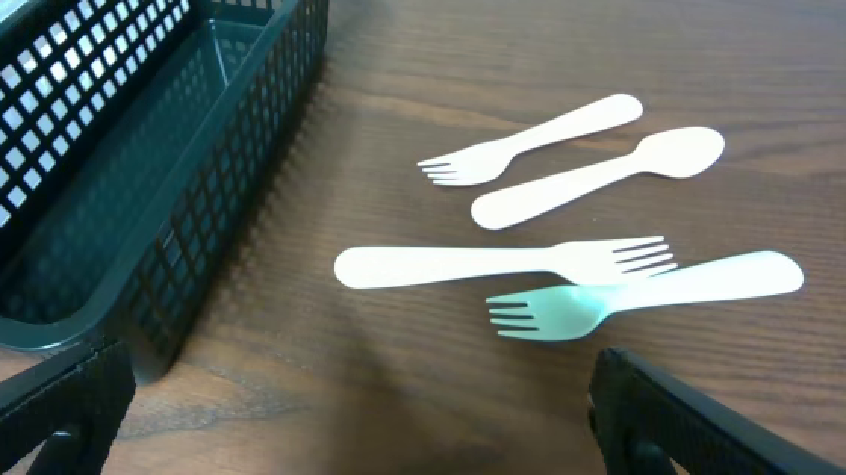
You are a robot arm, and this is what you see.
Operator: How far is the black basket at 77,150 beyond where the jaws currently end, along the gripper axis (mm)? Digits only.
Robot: 190
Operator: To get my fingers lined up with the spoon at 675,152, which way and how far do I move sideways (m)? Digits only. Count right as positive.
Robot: +0.190
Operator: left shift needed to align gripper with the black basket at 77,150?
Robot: yes
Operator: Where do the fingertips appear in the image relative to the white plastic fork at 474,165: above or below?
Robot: below
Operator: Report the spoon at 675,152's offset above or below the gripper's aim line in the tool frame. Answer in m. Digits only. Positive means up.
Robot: -0.024
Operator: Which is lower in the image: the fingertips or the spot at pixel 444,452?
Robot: the spot at pixel 444,452
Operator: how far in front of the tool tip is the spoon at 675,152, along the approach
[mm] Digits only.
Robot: 208
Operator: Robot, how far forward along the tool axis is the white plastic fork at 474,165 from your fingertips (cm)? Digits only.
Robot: 19.7
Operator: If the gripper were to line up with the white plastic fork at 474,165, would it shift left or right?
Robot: right
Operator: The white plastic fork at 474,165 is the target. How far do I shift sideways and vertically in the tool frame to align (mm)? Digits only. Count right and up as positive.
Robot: (+67, -29)
